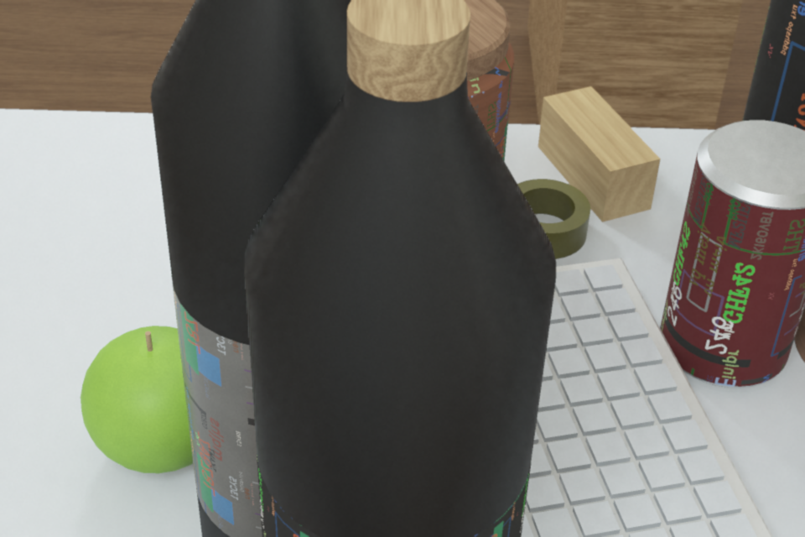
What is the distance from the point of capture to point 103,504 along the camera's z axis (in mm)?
595

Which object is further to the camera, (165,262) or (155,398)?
(165,262)

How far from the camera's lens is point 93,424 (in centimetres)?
58.1

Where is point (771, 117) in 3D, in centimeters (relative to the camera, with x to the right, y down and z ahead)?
(20.0, -8.2, 71.4)

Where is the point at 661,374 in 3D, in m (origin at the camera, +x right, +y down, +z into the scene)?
(0.126, 0.052, 0.643)

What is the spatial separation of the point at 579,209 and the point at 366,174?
1.385 ft

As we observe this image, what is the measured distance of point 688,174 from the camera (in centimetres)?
79.7

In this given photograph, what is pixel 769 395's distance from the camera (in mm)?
658

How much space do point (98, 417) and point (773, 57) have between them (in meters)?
0.393

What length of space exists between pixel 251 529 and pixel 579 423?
175 mm

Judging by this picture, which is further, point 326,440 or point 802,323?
point 802,323

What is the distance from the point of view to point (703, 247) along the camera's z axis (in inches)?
24.22

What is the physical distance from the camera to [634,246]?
744 mm

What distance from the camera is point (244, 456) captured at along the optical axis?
0.494 metres

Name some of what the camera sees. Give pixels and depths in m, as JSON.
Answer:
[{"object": "block", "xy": [598, 153], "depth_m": 0.748}]

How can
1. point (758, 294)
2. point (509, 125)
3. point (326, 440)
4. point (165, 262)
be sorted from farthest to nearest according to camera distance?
point (509, 125) > point (165, 262) > point (758, 294) > point (326, 440)

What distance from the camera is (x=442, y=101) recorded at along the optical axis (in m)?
0.323

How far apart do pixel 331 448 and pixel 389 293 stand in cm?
5.6
